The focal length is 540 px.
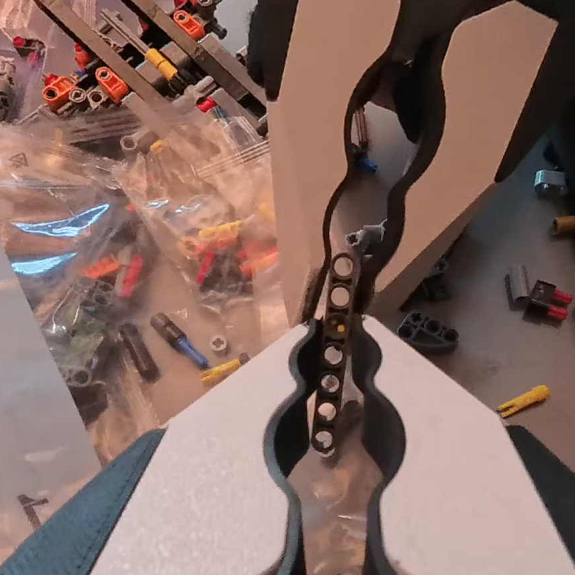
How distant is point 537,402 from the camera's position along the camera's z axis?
7.90 inches

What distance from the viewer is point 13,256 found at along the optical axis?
24.0cm

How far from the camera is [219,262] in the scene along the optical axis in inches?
9.71

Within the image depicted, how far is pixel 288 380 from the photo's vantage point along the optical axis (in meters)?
0.11

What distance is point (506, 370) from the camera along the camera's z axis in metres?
0.21

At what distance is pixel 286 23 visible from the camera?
5.71 inches

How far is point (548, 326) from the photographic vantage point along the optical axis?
217 mm
